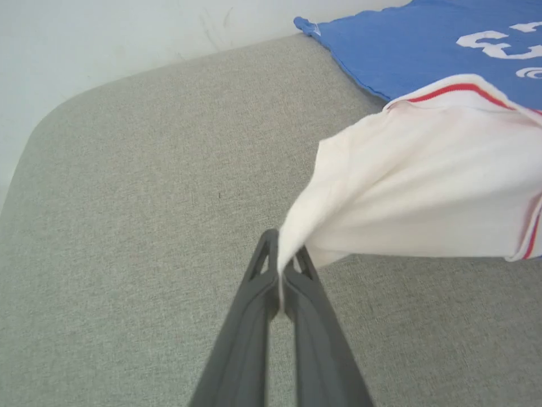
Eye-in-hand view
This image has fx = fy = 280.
Between the spot at pixel (445,345) and the spot at pixel (114,76), which is further from where the shot was taken?
A) the spot at pixel (114,76) B) the spot at pixel (445,345)
A) the spot at pixel (114,76)
Between the spot at pixel (166,307) and the spot at pixel (334,48), which is further from where the shot was taken?
A) the spot at pixel (166,307) B) the spot at pixel (334,48)
B) the spot at pixel (334,48)
Between the spot at pixel (118,268) and the spot at pixel (3,33), which is further from where the shot was taken?
A) the spot at pixel (3,33) B) the spot at pixel (118,268)
A) the spot at pixel (3,33)
distance camera the spot at pixel (170,311)
A) 8.0 in B) 16.3 in
A) 8.0 in
How distant is the spot at pixel (118,268) from the spot at pixel (334,48)?
A) 50.3 in B) 101.4 in C) 24.9 in D) 12.3 in
D) 12.3 in
What is the direct line distance between the spot at pixel (166,307) and the spot at pixel (3,33)?
A) 37.9 in B) 71.1 in C) 133.6 in D) 20.2 in
D) 20.2 in
I need the actual distance from the spot at pixel (114,76) to the spot at pixel (445,345), not the on-screen one.
A) 13.1 in B) 23.7 in
B) 23.7 in
